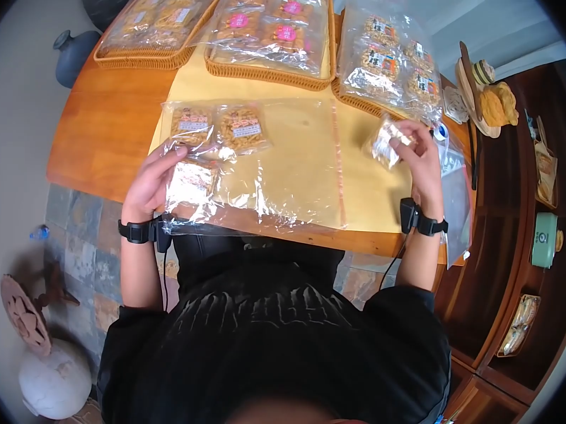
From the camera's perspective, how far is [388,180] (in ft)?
1.348

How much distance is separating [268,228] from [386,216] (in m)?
0.241

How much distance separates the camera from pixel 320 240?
397 mm

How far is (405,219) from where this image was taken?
1.210 feet

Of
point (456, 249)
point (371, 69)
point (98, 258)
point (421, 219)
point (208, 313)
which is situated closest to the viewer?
point (208, 313)

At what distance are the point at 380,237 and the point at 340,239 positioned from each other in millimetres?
95

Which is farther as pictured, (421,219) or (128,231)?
(421,219)

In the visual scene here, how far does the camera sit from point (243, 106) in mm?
336

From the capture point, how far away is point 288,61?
1.026 ft

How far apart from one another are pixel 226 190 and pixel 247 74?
0.719 ft

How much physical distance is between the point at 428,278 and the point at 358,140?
313 mm

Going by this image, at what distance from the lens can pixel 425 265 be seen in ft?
1.142

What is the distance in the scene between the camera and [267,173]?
37.1 centimetres

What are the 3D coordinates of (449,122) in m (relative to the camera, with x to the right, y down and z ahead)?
(0.498, -0.262, 0.467)

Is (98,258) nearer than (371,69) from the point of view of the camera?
No

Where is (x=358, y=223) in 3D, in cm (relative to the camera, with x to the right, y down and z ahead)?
(14.3, 2.2, 39.5)

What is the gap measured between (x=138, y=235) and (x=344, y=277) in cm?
113.9

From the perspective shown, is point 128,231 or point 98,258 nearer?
point 128,231

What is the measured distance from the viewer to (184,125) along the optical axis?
0.958 feet

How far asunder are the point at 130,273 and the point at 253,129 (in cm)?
32.9

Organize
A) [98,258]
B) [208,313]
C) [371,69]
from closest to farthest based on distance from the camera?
[208,313] < [371,69] < [98,258]

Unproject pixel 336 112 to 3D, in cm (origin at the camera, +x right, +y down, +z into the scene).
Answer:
(10.6, -19.4, 38.8)

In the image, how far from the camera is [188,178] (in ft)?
1.006
